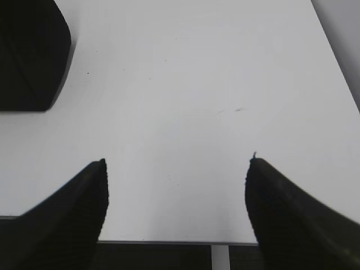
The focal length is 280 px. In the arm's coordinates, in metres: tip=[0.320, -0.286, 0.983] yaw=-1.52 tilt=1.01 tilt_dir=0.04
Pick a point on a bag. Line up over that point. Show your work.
Bag: at (27, 56)
Going straight down, the gripper lands at: (172, 257)
Gap right in the picture: about -0.177 m
Gap up in the picture: about 0.213 m
Picture right, in the arm's axes = (cos(yaw), sin(yaw)) = (cos(-1.52), sin(-1.52)) = (0.051, -0.999)
Picture up, in the arm's axes = (-sin(yaw), cos(yaw)) = (0.999, 0.051)
Move = gap right * picture right + gap up * picture up = -0.177 * (0.051, -0.999) + 0.213 * (0.999, 0.051) = (0.204, 0.188) m
New position = tip + move = (0.320, -0.286) + (0.204, 0.188) = (0.524, -0.098) m
Length of the move = sqrt(0.204^2 + 0.188^2) = 0.277 m
Already lined up (within 0.02 m)? 0.277 >= 0.02, so no
